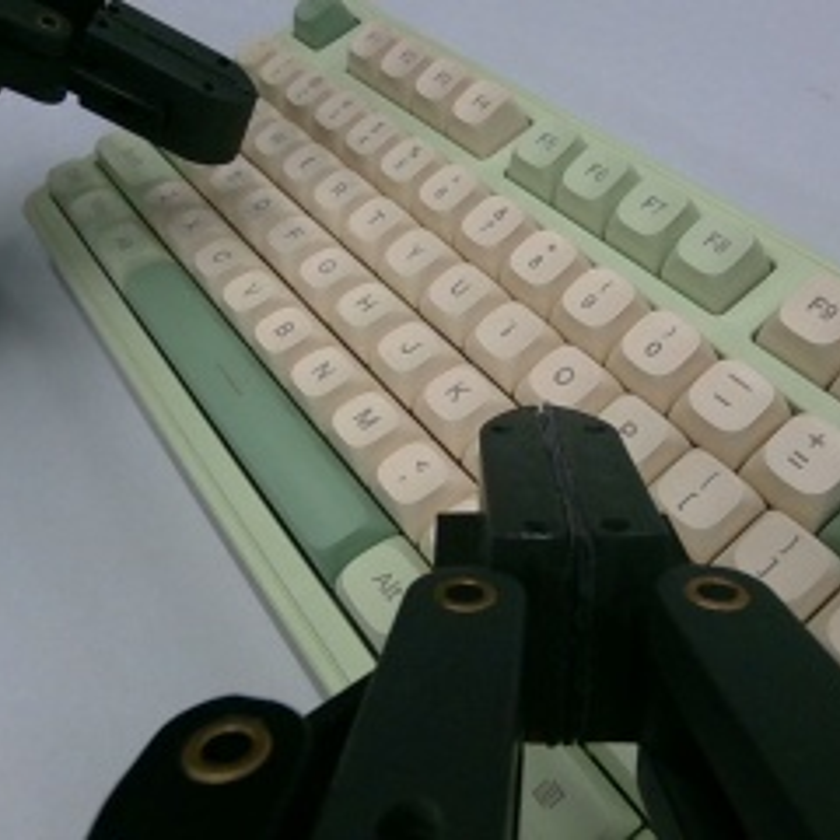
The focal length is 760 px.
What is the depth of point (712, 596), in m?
0.07
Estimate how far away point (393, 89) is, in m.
0.24
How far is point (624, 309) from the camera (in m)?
0.17
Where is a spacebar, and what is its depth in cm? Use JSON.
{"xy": [330, 512], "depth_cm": 15.9}
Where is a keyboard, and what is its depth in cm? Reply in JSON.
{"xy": [442, 264], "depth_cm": 19.1}
